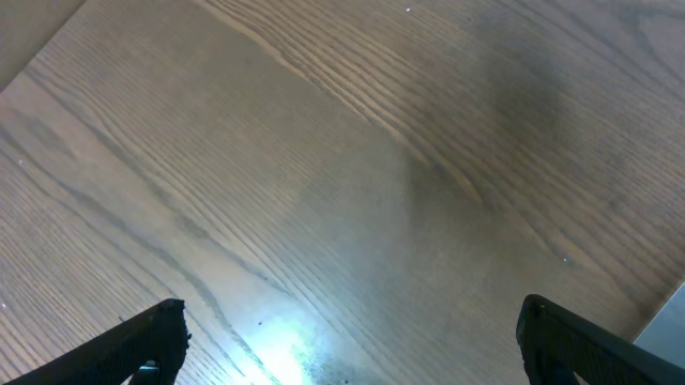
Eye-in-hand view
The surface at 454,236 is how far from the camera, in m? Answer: about 0.331 meters
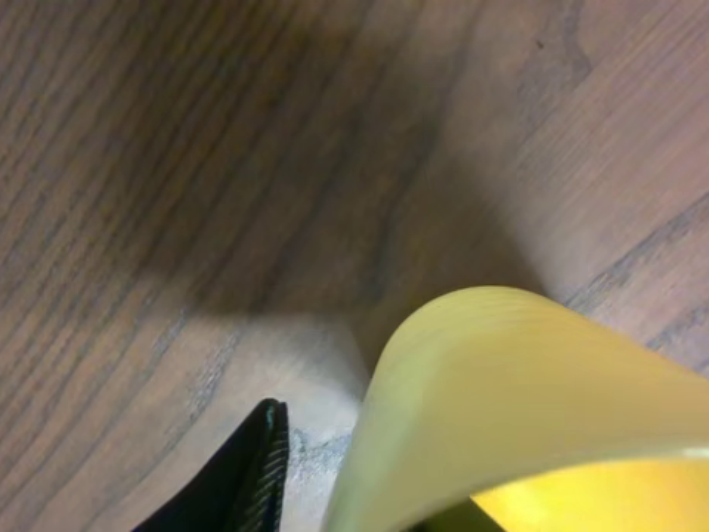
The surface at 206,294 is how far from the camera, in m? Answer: about 0.127 meters
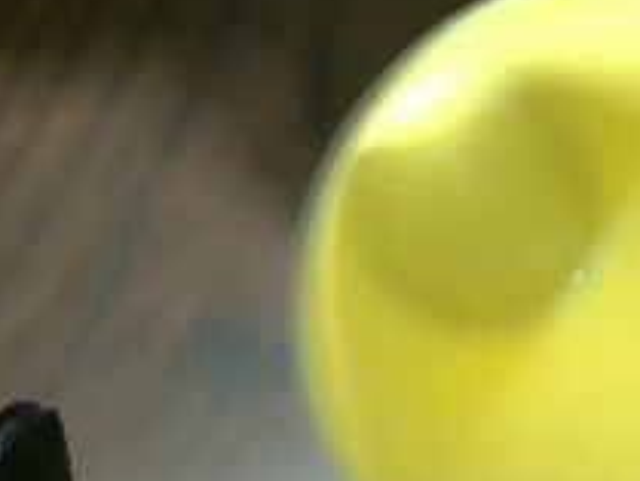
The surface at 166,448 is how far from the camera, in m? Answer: about 0.203 meters
